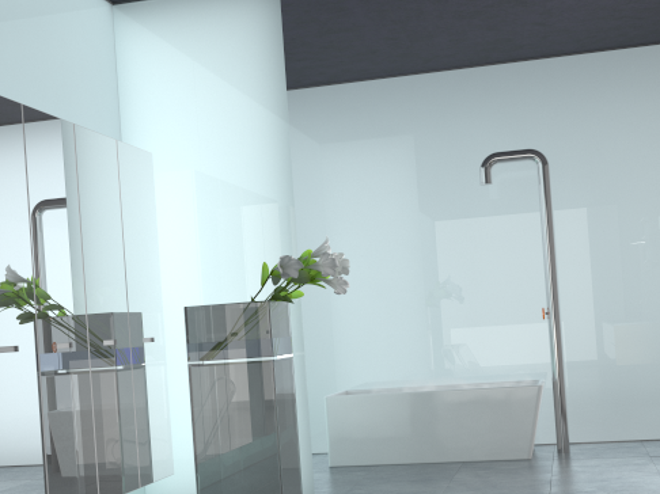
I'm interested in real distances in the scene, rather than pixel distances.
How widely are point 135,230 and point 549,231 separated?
4760mm

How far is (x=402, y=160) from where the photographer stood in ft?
40.4

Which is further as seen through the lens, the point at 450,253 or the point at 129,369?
the point at 450,253

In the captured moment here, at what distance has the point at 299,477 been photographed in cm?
815

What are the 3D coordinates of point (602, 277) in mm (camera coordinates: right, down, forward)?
(2617, 304, 11875)

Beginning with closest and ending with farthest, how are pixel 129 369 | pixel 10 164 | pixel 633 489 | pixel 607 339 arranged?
pixel 10 164 → pixel 129 369 → pixel 633 489 → pixel 607 339

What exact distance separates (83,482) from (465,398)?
16.5 feet

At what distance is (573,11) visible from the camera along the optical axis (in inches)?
409

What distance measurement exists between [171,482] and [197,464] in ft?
3.09

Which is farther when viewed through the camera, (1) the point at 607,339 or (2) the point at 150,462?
(1) the point at 607,339

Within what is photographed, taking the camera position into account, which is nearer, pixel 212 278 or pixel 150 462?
pixel 150 462

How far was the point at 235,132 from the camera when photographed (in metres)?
8.67

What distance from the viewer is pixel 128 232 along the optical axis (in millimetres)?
7664

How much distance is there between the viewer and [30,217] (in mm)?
6234

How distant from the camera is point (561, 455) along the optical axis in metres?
10.9

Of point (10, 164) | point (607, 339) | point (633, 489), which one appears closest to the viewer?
point (10, 164)

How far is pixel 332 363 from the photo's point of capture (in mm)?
12334

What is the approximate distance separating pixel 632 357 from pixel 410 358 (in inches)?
83.5

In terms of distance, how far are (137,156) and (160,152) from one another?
2.64 ft

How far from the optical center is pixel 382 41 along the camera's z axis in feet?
35.6

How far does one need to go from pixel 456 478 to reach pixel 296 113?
14.7 ft

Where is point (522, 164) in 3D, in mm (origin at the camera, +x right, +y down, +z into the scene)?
(1873, -797, 12080)

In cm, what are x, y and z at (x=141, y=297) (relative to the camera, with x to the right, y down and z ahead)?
(-123, 33, 780)
